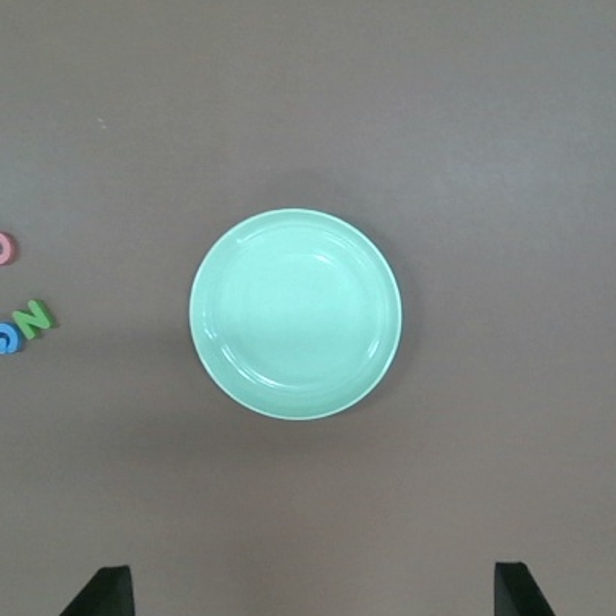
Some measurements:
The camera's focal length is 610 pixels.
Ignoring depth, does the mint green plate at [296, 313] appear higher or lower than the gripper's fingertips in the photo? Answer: higher
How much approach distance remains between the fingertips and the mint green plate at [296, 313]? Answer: 44cm
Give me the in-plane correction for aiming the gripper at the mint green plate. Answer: 4cm left, 5cm up
